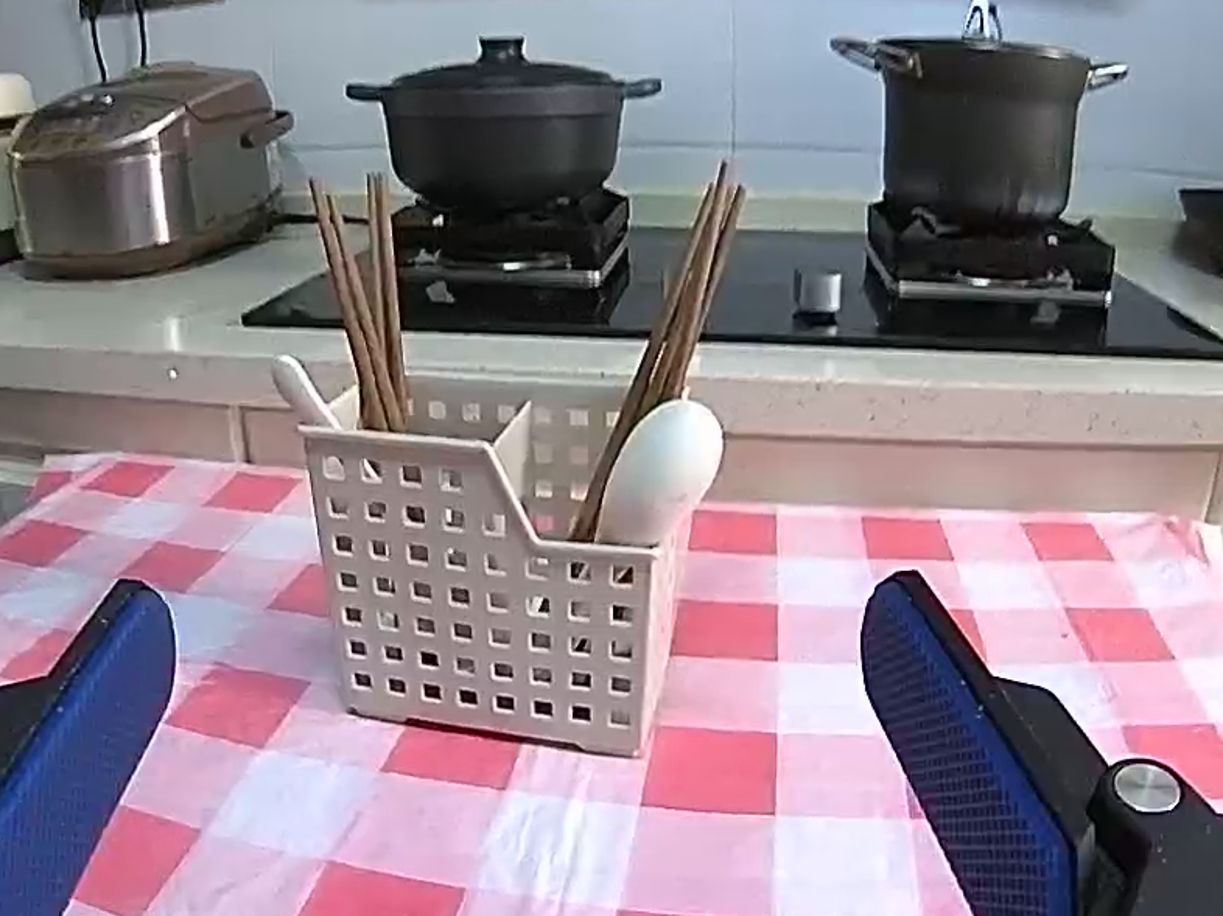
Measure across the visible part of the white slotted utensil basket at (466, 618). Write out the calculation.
Physical size: about 14.9 cm
Opposite edges: (323, 555), (677, 572)
Size in the image = sqrt((677 - 323)^2 + (572 - 555)^2) = 354 px
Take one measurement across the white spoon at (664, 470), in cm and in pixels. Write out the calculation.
Physical size: about 6.1 cm
Opposite edges: (623, 544), (701, 405)
Size in the image = sqrt((701 - 623)^2 + (544 - 405)^2) = 159 px
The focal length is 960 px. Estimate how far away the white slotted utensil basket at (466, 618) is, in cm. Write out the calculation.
Depth = focal length * physical size / size in the image = 960 * 14.9 / 354 = 40.4 cm
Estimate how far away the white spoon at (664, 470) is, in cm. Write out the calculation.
Depth = focal length * physical size / size in the image = 960 * 6.1 / 159 = 36.8 cm
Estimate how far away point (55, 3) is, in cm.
128.7
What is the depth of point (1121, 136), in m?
1.023
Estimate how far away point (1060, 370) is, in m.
0.587
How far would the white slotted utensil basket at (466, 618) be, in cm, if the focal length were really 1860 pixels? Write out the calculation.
Depth = focal length * physical size / size in the image = 1860 * 14.9 / 354 = 78.3 cm
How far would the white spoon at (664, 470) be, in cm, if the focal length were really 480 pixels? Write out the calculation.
Depth = focal length * physical size / size in the image = 480 * 6.1 / 159 = 18.4 cm
